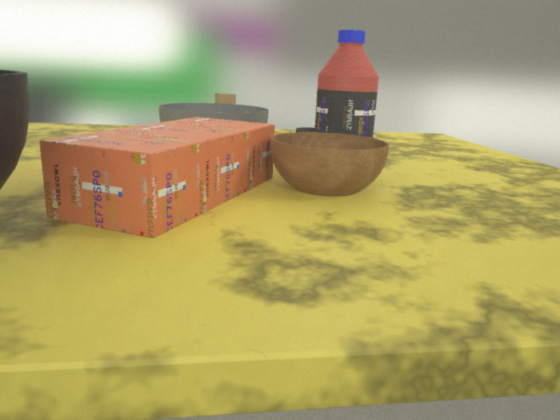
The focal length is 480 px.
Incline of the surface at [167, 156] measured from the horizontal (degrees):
89
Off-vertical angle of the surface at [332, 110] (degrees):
0
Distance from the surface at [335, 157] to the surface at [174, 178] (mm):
151
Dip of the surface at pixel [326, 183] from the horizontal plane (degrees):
55
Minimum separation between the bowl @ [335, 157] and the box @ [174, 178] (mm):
5
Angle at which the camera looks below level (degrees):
16
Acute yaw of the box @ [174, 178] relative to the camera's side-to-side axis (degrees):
69
